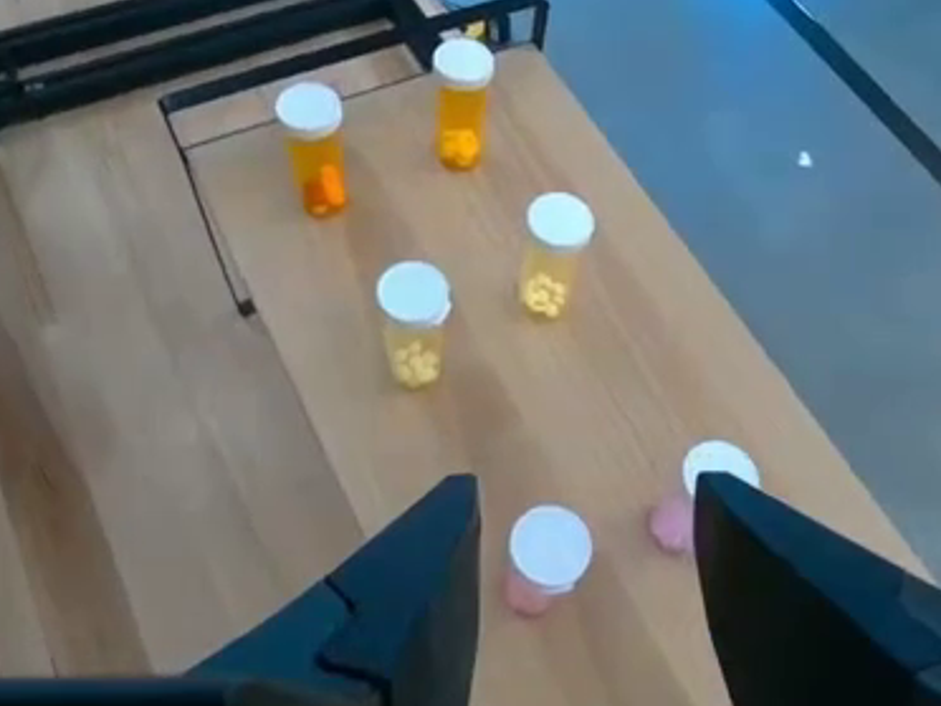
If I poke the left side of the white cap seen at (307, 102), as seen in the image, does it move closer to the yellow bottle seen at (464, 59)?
yes
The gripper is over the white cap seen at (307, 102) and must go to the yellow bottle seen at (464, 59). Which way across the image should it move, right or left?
right
